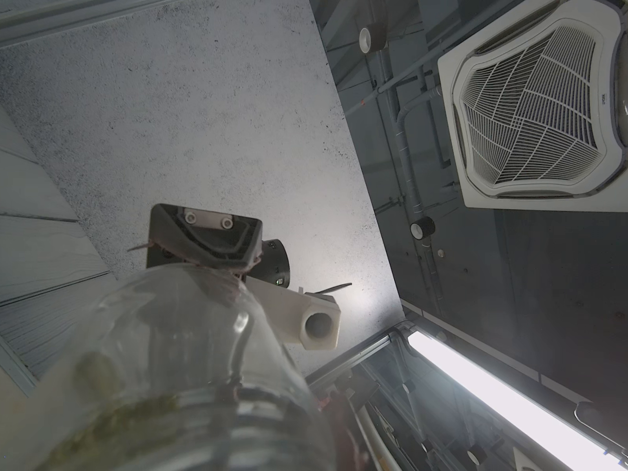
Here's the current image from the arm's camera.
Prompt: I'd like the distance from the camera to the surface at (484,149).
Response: Around 150.4 cm

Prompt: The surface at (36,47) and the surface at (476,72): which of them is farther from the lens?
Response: The surface at (476,72)

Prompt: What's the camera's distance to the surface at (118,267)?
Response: Around 62.3 cm

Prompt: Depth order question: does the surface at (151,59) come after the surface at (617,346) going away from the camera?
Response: No

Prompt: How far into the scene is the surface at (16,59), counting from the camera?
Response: Around 53.4 cm

